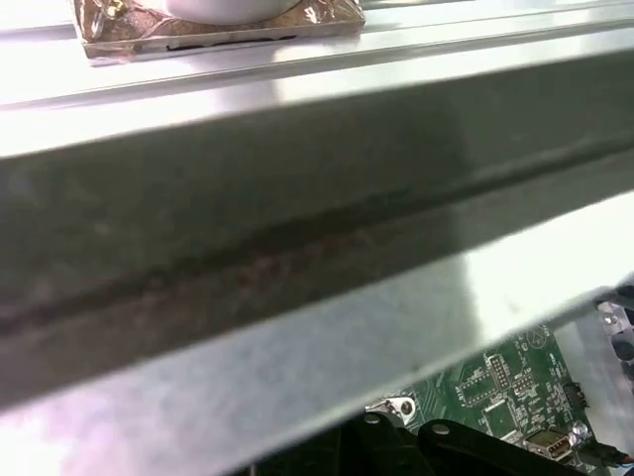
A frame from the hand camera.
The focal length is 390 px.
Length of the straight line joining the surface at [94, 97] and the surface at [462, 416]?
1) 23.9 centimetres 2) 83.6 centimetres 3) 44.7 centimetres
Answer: 1
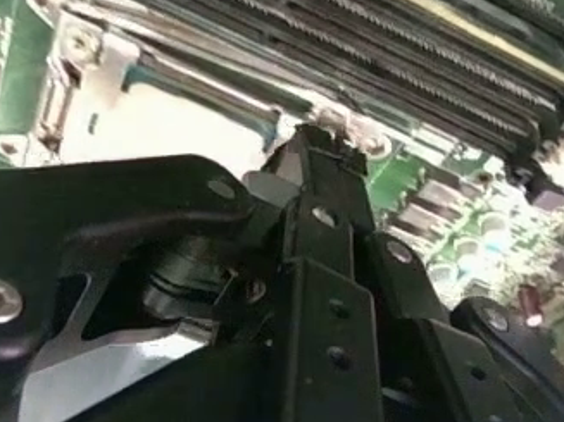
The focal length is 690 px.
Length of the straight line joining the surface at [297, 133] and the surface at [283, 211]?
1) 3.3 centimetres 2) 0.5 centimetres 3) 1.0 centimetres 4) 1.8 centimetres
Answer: 1
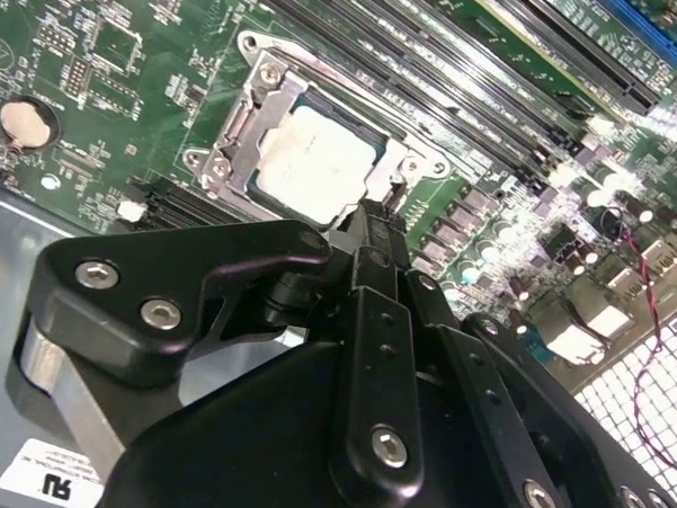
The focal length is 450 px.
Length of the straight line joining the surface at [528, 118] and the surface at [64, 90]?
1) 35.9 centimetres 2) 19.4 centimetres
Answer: 2
